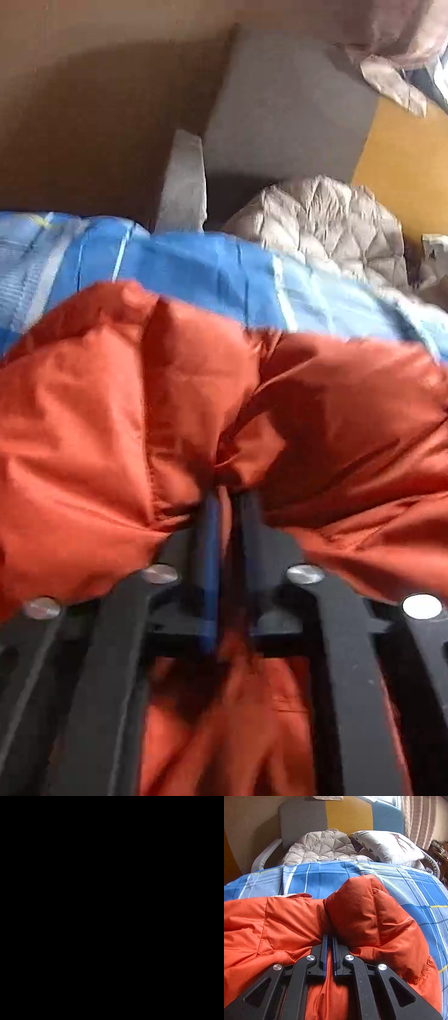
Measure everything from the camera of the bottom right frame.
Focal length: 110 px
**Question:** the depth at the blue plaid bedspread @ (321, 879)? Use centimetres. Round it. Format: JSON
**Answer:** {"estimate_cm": 23}

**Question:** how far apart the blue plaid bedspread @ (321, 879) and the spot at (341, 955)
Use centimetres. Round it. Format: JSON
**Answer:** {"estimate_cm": 19}

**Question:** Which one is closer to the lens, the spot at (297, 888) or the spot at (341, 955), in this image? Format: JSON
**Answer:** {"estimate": "spot at (341, 955)"}

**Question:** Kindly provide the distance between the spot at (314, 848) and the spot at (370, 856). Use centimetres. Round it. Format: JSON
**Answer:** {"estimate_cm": 33}

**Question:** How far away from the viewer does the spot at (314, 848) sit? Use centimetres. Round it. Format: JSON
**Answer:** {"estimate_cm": 57}

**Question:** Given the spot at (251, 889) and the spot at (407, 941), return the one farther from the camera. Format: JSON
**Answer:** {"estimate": "spot at (251, 889)"}

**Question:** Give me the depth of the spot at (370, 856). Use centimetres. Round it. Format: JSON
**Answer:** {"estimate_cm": 54}

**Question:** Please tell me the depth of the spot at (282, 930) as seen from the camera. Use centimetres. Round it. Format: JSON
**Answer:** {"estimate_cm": 11}

